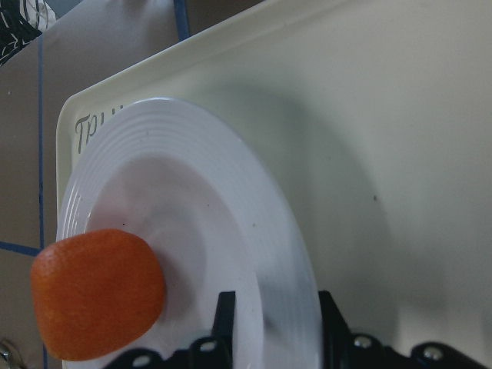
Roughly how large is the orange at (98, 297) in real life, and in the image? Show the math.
Real span ~ 6.3 cm
Edges: (78, 235), (116, 349)
Apparent span = sqrt((116 - 78)**2 + (349 - 235)**2) = 120 px
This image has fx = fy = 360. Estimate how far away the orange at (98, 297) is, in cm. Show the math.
Depth = focal length * real span / apparent span = 360 * 6.3 / 120 = 18.9 cm
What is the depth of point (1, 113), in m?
0.484
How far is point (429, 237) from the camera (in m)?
0.136
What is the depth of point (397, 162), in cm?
14.4
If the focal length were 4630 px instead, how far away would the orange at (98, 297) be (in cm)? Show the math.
Depth = focal length * real span / apparent span = 4630 * 6.3 / 120 = 243.1 cm
